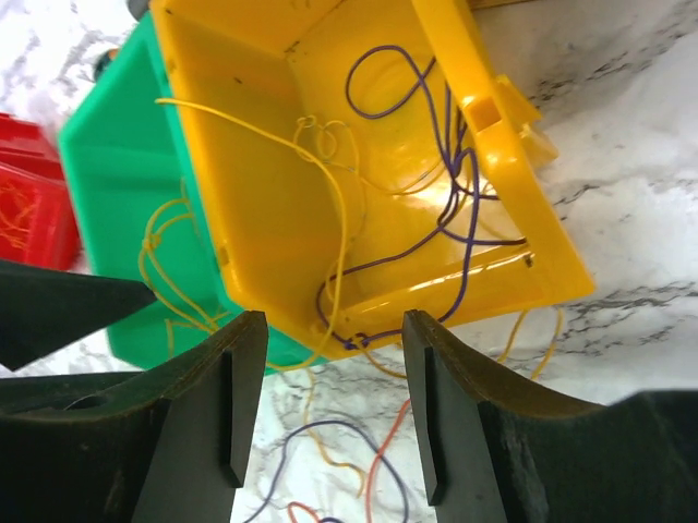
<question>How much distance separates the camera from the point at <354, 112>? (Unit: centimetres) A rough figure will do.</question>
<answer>22 centimetres</answer>
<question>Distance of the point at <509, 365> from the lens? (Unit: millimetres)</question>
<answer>197 millimetres</answer>
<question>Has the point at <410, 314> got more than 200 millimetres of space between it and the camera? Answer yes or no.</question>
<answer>no</answer>
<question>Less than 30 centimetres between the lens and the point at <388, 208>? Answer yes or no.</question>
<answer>yes</answer>
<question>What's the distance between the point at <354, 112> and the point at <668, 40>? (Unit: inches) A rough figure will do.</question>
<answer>5 inches</answer>
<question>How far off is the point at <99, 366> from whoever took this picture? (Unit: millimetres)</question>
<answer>415 millimetres</answer>
